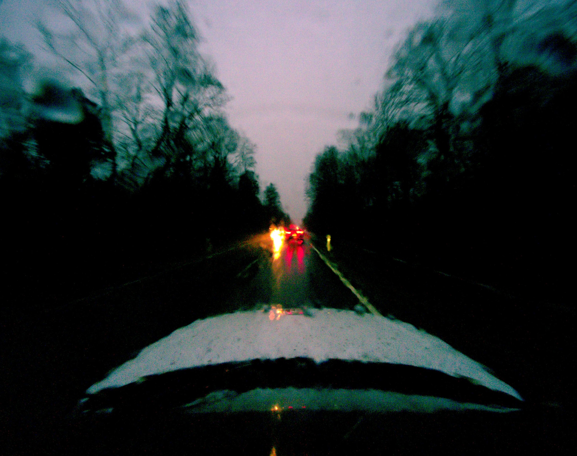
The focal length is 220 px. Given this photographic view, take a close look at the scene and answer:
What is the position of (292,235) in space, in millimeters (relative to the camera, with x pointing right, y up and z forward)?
(14, -801, 20983)

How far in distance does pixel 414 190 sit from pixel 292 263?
12.0 meters

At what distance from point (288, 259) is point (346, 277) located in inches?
571

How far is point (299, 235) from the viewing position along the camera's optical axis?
21012 mm

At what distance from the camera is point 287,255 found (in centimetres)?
2093

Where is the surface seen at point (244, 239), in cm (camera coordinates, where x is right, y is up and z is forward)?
(-929, -243, 4137)

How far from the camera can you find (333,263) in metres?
8.64

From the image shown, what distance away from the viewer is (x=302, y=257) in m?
20.8

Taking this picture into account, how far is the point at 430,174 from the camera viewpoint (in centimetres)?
1515

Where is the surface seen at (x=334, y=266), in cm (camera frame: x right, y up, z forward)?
(160, -153, 833)

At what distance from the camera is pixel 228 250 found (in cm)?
1724

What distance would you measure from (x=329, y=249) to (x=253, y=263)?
6.90 meters

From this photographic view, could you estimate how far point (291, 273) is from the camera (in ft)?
23.8

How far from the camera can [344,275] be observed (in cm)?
672

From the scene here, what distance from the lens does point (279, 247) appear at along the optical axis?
68.3 ft
